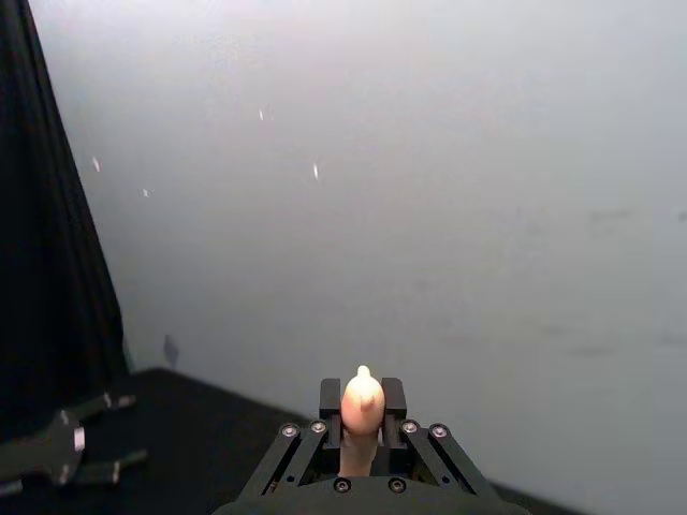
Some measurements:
For this image, determine the depth of the surface at (x=336, y=287). Answer in a sentence.
From the look of it, the surface at (x=336, y=287) is 543mm from the camera.

Judge whether the surface at (x=569, y=484) lies more than 650mm away from the camera. Yes or no?
no

Could you tell me how far apart the surface at (x=390, y=314) and the surface at (x=569, y=484) really are? Answer in a sentence.
As the crow flies, the surface at (x=390, y=314) to the surface at (x=569, y=484) is 244mm.

Is the surface at (x=363, y=361) out past 380mm from the camera? Yes or no?
yes

What's farther from the viewpoint: the surface at (x=390, y=314) or the surface at (x=569, y=281)? Answer in a sentence.
For the surface at (x=390, y=314) versus the surface at (x=569, y=281), the deeper object is the surface at (x=390, y=314).

Quick one: depth of the surface at (x=436, y=401)? Answer in a sentence.
The distance from the camera to the surface at (x=436, y=401) comes out to 488mm.

